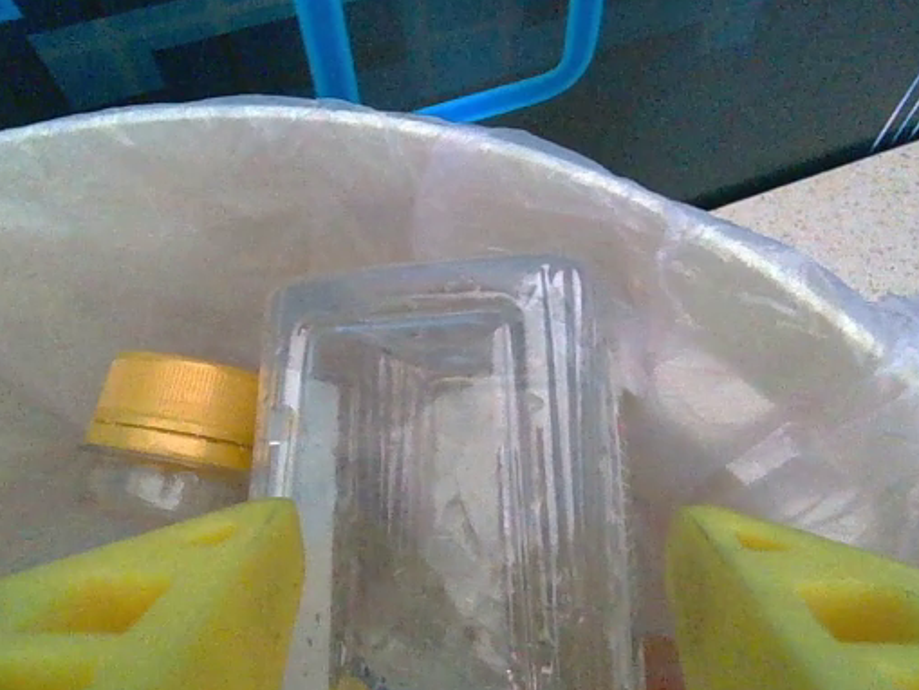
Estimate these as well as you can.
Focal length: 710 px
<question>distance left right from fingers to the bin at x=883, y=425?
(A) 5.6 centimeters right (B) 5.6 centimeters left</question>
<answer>(A) 5.6 centimeters right</answer>
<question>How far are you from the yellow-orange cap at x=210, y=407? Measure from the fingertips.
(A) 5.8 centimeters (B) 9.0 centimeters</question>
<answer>(A) 5.8 centimeters</answer>
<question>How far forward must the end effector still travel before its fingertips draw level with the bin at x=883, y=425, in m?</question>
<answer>0.011 meters</answer>
